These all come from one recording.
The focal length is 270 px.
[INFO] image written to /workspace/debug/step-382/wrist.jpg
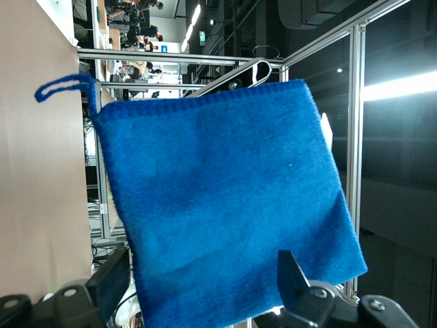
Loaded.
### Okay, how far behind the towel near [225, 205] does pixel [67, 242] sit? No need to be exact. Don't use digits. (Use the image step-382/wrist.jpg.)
eighty-eight centimetres

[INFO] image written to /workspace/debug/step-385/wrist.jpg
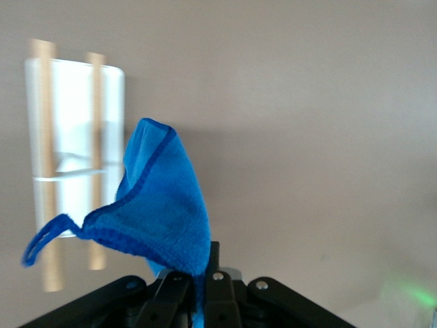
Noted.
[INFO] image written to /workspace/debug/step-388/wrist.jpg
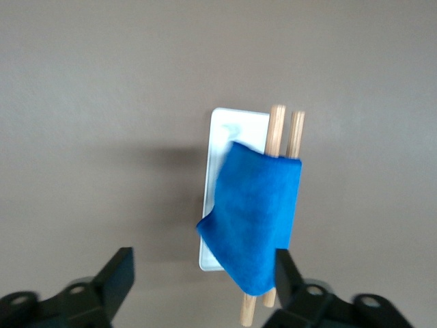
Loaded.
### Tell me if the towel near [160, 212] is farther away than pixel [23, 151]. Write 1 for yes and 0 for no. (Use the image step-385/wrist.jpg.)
0

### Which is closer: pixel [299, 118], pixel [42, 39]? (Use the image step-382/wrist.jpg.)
pixel [299, 118]

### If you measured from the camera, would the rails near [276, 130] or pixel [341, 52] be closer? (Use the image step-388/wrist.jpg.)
the rails near [276, 130]

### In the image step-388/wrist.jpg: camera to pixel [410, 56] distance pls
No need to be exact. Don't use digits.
forty-six centimetres

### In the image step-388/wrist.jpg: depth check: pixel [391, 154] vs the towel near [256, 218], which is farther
pixel [391, 154]

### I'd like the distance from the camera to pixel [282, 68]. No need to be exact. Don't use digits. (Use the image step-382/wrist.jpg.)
one hundred twenty-nine centimetres

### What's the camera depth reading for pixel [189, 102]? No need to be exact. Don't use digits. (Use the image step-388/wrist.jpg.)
thirty-seven centimetres

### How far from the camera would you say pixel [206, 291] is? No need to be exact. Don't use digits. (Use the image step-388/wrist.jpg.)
forty-one centimetres

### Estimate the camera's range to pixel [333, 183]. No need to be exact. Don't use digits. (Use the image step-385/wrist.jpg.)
fifty-eight centimetres

